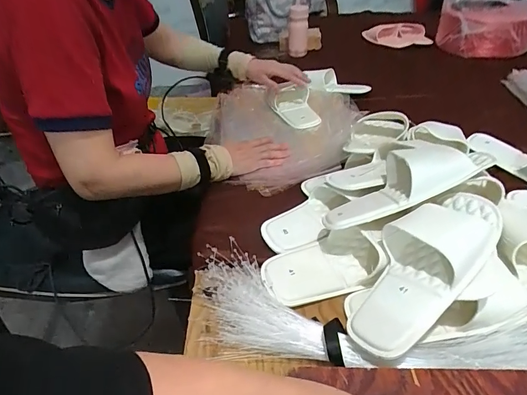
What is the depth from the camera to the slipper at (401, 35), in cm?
149.7
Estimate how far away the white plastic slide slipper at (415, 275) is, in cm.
42.4
